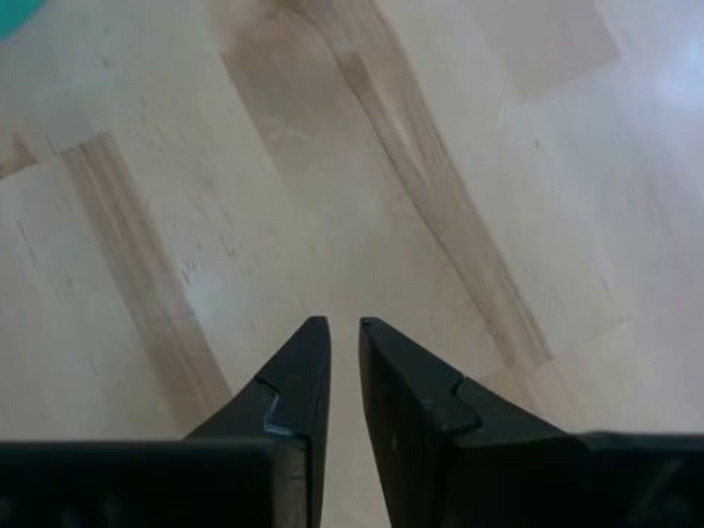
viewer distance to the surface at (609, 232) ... 17.3 cm
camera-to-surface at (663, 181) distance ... 17.8 cm
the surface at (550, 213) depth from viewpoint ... 17.1 cm
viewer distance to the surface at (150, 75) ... 15.7 cm
